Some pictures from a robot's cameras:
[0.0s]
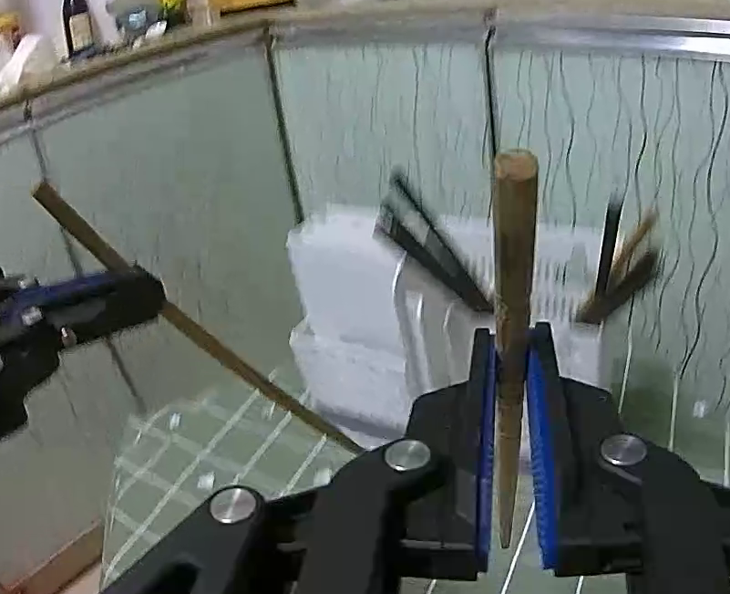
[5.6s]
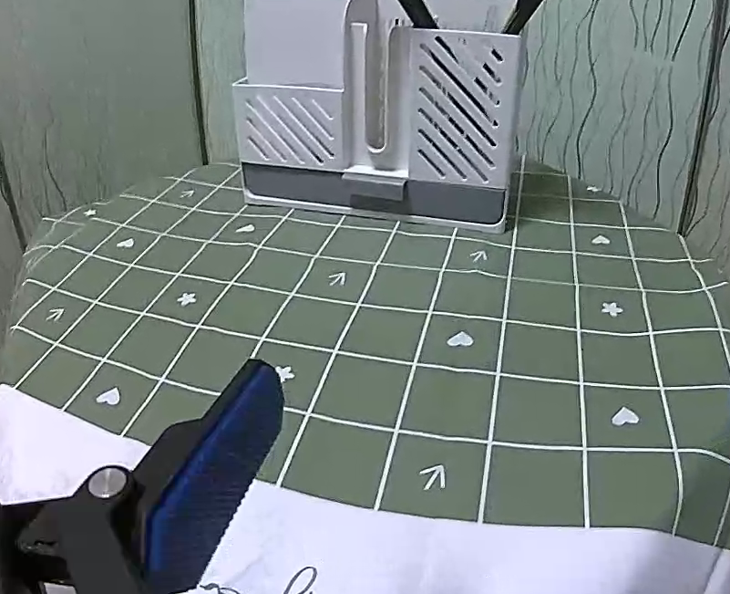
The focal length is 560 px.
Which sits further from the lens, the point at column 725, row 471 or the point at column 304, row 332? the point at column 304, row 332
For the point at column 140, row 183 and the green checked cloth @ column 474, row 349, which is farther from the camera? the point at column 140, row 183
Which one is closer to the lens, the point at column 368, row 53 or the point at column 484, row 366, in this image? the point at column 484, row 366
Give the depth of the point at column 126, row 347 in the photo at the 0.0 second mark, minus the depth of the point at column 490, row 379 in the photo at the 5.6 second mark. 575 millimeters
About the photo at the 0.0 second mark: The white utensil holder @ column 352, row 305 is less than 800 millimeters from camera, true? yes
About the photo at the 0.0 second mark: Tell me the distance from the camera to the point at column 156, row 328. 922 millimeters
